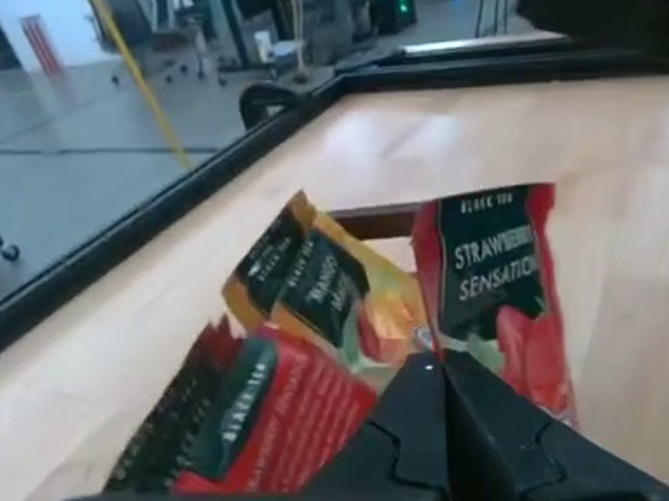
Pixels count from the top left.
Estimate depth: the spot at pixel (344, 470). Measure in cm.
6.2 cm

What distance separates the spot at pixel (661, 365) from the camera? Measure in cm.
19.6 cm

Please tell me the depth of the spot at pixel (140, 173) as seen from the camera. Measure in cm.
324.7 cm

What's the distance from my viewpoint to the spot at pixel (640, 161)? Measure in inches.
12.9 in

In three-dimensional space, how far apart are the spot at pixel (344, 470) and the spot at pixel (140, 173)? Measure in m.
3.389 m

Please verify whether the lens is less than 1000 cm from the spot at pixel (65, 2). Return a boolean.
True

